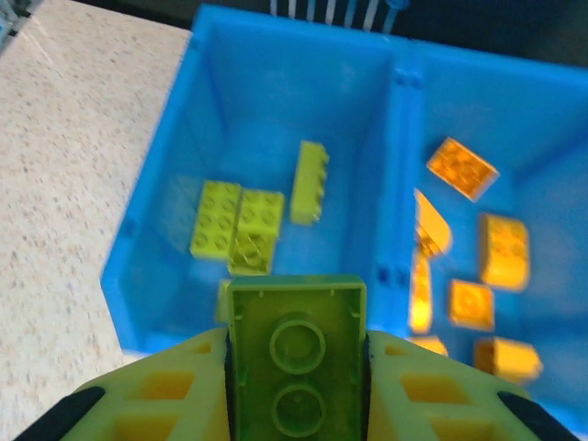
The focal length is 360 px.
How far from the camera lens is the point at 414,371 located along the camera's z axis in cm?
6.9

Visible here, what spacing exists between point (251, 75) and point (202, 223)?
5.04 inches

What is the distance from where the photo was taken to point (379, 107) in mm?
261

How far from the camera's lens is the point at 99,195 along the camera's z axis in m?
0.321

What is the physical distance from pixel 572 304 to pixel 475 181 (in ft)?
0.390

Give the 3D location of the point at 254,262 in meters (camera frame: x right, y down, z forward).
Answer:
(-0.031, 0.033, 0.281)

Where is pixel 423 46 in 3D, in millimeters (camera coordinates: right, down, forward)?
(91, -123, 250)

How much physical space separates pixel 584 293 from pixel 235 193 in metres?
0.265

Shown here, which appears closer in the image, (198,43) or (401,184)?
(401,184)

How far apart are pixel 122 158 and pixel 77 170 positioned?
0.136 ft

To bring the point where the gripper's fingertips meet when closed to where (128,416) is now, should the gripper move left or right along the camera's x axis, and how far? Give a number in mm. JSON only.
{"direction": "left", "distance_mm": 28}

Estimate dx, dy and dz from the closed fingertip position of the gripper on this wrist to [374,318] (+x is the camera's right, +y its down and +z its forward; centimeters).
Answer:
(4.1, 1.7, 9.2)

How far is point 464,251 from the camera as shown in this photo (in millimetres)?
313

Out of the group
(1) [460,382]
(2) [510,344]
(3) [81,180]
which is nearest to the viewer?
(1) [460,382]

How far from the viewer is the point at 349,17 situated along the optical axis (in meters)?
0.331

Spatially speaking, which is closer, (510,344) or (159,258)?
(159,258)

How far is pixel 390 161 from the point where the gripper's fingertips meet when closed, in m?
0.154

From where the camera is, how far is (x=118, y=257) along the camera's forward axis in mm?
193

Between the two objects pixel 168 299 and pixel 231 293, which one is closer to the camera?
pixel 231 293

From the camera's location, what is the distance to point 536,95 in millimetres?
255

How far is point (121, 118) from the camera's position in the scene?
1.146ft

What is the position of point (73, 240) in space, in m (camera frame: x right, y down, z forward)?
(-0.189, 0.017, 0.305)

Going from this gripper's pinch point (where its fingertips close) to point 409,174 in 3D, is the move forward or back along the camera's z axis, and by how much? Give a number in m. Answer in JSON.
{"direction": "forward", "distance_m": 0.122}

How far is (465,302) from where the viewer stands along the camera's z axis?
0.286 meters

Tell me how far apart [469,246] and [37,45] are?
0.480m

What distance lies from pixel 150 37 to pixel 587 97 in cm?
40.4

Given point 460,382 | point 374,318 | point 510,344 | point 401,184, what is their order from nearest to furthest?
point 460,382 → point 374,318 → point 401,184 → point 510,344
